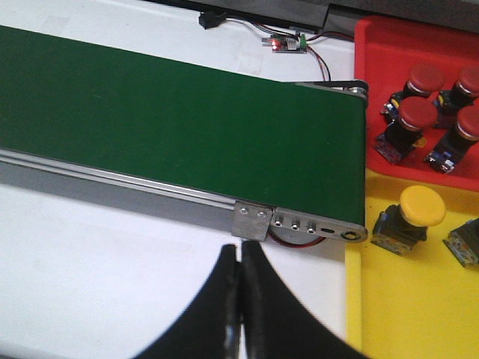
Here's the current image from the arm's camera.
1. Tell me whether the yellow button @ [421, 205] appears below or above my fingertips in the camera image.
In the camera image, the yellow button @ [421, 205] is above the fingertips.
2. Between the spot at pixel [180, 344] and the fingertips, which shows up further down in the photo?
The spot at pixel [180, 344] is further down in the photo.
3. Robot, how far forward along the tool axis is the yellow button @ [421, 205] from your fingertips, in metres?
About 0.18 metres along the axis.
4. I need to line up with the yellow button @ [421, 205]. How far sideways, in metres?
It's 0.15 metres to the right.
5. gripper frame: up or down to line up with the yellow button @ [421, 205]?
Shift down.
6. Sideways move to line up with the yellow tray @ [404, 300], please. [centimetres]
15 centimetres to the right.
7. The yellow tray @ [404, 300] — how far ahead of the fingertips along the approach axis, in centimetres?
Still 18 centimetres.
